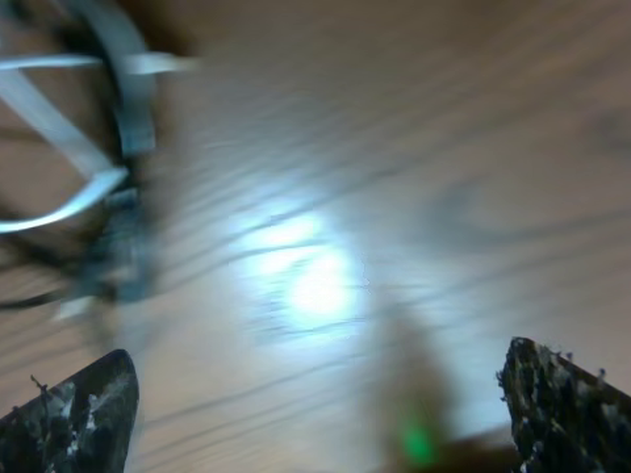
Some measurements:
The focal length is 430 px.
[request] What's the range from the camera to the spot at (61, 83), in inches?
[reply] ~6 inches
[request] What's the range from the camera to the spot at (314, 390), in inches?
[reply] ~9 inches
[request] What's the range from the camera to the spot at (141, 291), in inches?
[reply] ~8 inches
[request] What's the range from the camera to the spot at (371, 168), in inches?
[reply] ~7 inches
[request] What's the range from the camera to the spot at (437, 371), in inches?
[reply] ~9 inches
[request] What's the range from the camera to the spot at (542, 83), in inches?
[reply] ~6 inches
